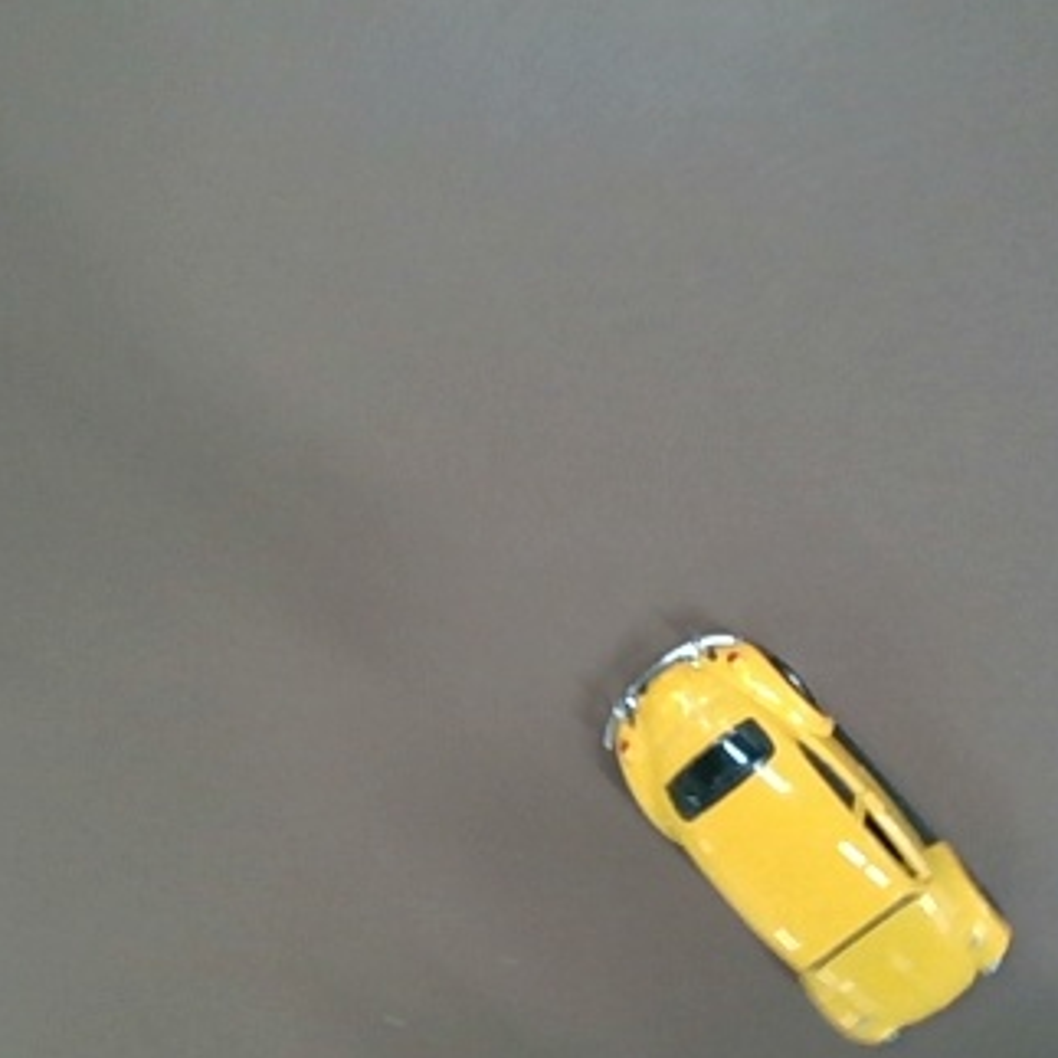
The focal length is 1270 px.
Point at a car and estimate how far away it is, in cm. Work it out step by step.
Pixel: (810, 843)
Edges: (652, 669), (952, 1003)
Apparent size = √((952 - 652)² + (1003 - 669)²) = 449 px
True size ≈ 9.9 cm
Depth = focal length × true size / apparent size = 1270 × 9.9 / 449 = 28.0 cm
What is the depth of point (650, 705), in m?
0.276
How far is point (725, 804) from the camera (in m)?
0.264
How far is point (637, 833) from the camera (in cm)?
31.3
